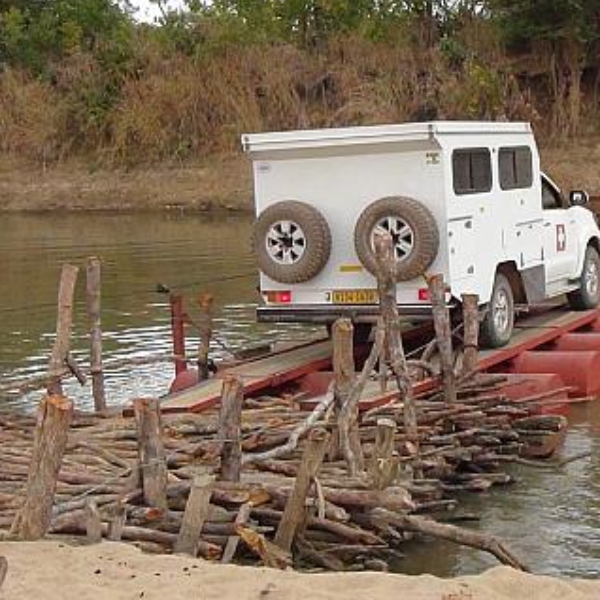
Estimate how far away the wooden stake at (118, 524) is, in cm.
775.0
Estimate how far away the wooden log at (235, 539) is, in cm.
776.2
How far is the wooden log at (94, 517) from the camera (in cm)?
761.7
